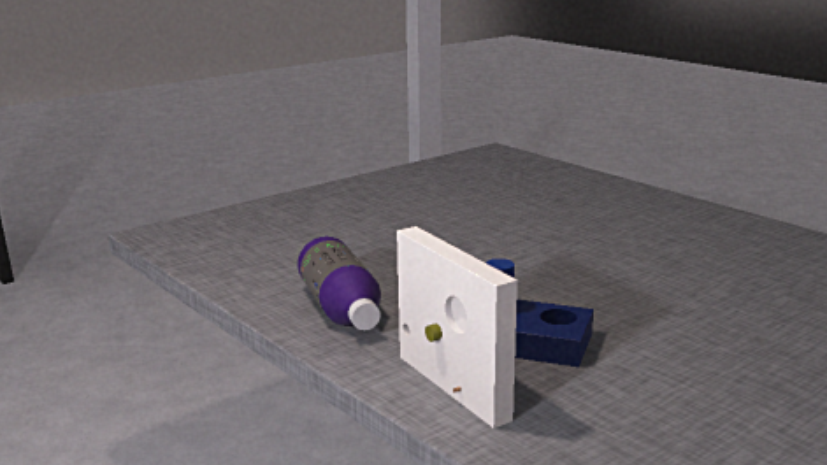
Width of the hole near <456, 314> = 35 mm
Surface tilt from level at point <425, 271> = 90°
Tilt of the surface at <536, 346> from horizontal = 90°
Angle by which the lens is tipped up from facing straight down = 70°
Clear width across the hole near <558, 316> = 39 mm
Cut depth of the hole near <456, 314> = 7 mm
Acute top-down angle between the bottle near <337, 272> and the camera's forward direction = 20°
